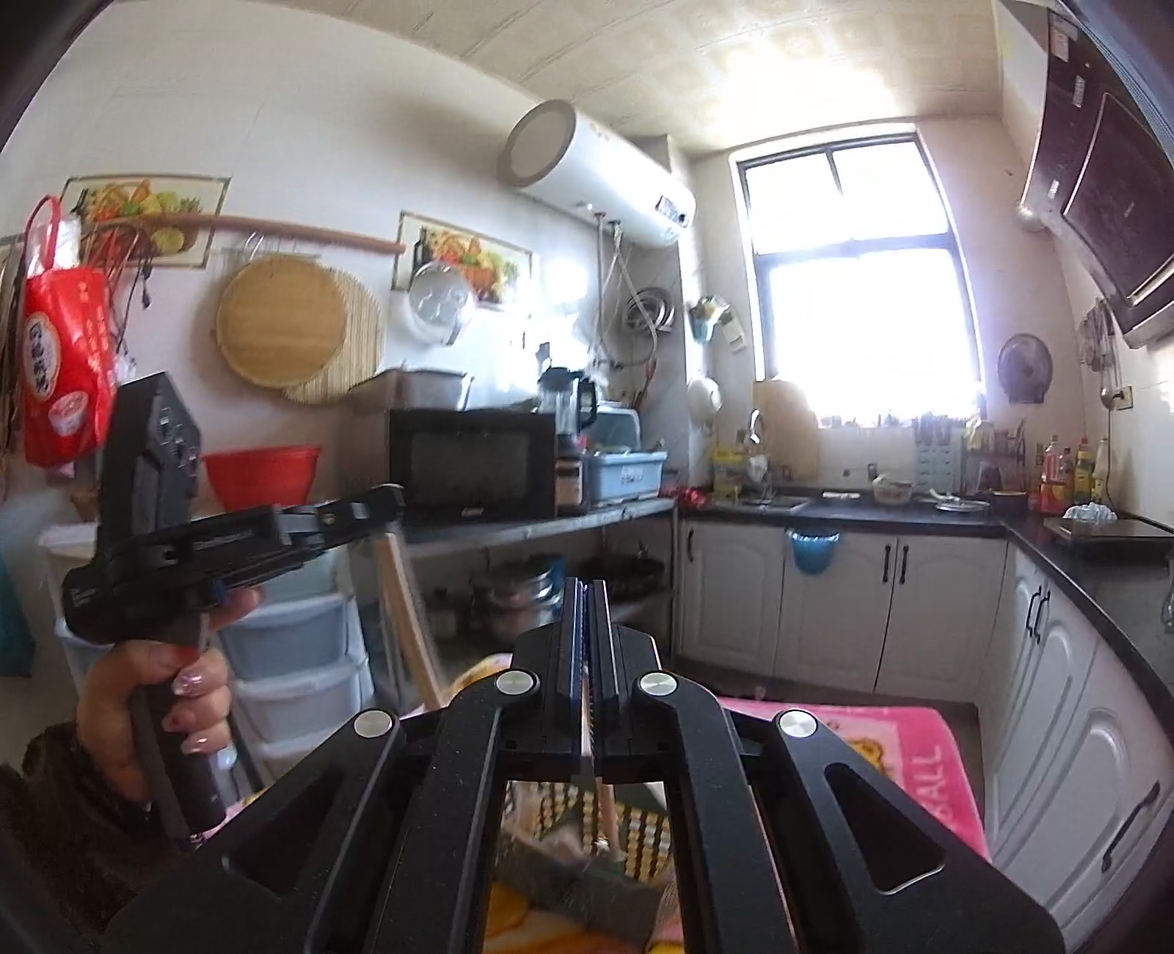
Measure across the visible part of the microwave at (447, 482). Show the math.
Actual span: about 24.1 cm
Endpoints: (447, 410), (447, 522)
Span in pixels = 522 - 410 = 112 px
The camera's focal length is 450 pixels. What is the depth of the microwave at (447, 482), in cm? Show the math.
Distance = focal length * actual span / span in pixels = 450 * 24.1 / 112 = 96.8 cm
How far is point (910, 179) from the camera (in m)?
1.437
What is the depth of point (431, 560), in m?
1.324
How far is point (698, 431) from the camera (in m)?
2.036
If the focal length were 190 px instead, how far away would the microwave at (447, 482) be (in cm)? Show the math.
Distance = focal length * actual span / span in pixels = 190 * 24.1 / 112 = 40.9 cm
